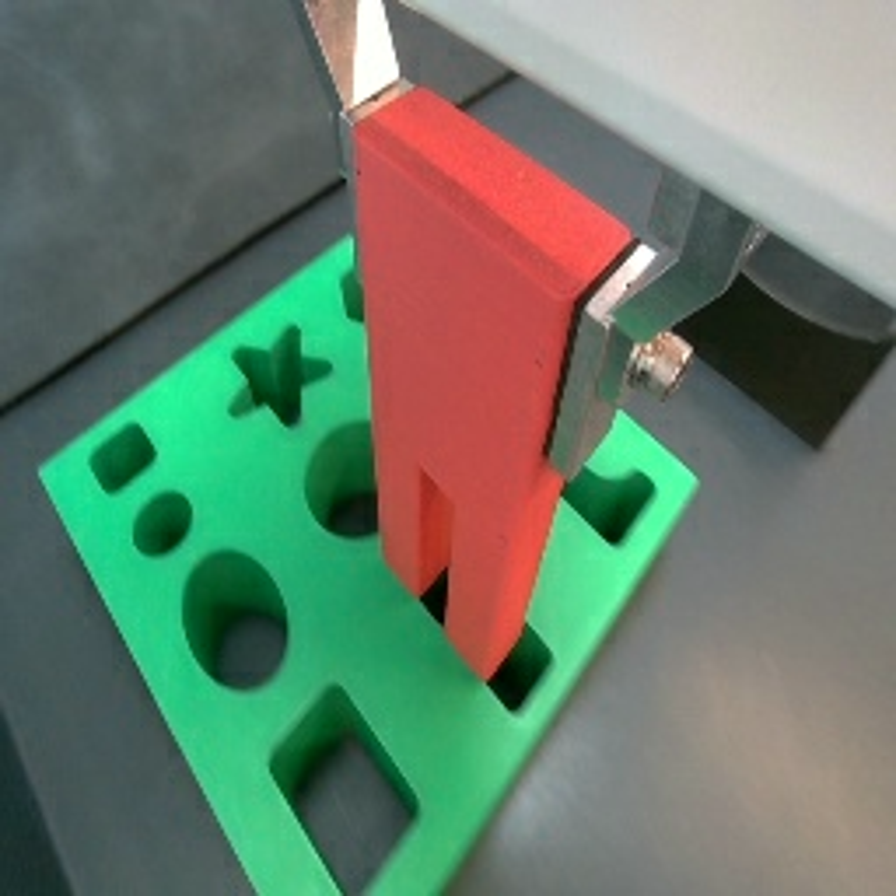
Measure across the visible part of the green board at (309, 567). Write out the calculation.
Physical span ≈ 24.3 cm
Edge pixels: (95, 428), (547, 722)
Apparent span = √((547 − 95)² + (722 − 428)²) = 539 px
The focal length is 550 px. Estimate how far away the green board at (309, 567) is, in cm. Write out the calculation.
Distance = focal length × physical span ÷ apparent span = 550 × 24.3 ÷ 539 = 24.8 cm
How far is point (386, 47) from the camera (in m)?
0.135
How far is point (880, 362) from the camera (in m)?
0.298
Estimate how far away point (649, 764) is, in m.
0.258
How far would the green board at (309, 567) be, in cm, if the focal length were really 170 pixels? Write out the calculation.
Distance = focal length × physical span ÷ apparent span = 170 × 24.3 ÷ 539 = 7.7 cm
